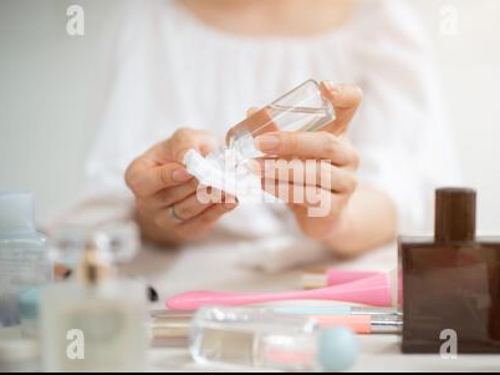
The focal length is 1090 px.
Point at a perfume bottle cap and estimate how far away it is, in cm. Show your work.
Pixel: (455, 214)
Edge pixels: (454, 241), (457, 188)
Apparent size = sqrt((457 - 454)^2 + (241 - 188)^2) = 53 px
Physical size: about 3.4 cm
Distance = focal length * physical size / apparent size = 1090 * 3.4 / 53 = 69.9 cm
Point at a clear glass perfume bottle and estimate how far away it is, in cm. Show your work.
Pixel: (269, 340)
Edge pixels: (190, 332), (356, 350)
Apparent size = sqrt((356 - 190)^2 + (350 - 332)^2) = 167 px
Physical size: about 10.4 cm
Distance = focal length * physical size / apparent size = 1090 * 10.4 / 167 = 67.9 cm
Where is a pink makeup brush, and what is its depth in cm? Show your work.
Pixel: (340, 293)
Edge pixels: (166, 303), (389, 290)
Apparent size = sqrt((389 - 166)^2 + (303 - 290)^2) = 223 px
Physical size: about 16.4 cm
Distance = focal length * physical size / apparent size = 1090 * 16.4 / 223 = 80.2 cm
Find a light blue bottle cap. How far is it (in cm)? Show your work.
Pixel: (337, 349)
Edge pixels: (332, 370), (342, 328)
Apparent size = sqrt((342 - 332)^2 + (370 - 328)^2) = 43 px
Physical size: about 2.7 cm
Distance = focal length * physical size / apparent size = 1090 * 2.7 / 43 = 68.4 cm
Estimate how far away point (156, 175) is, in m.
0.813
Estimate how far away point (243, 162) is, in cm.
76.8
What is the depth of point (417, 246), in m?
0.702
